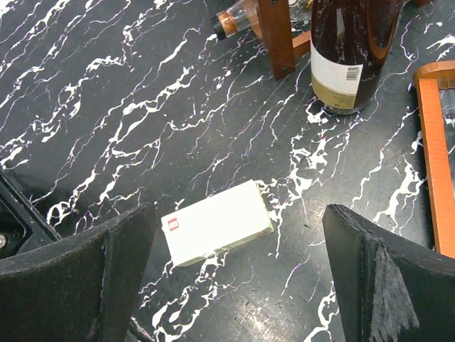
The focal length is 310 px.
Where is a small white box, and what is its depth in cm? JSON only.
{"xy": [212, 226], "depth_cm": 32.6}
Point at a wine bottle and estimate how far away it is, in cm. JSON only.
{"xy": [355, 23], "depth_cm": 23.6}
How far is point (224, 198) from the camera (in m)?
0.33
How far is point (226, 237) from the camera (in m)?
0.32
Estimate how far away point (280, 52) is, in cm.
35.4
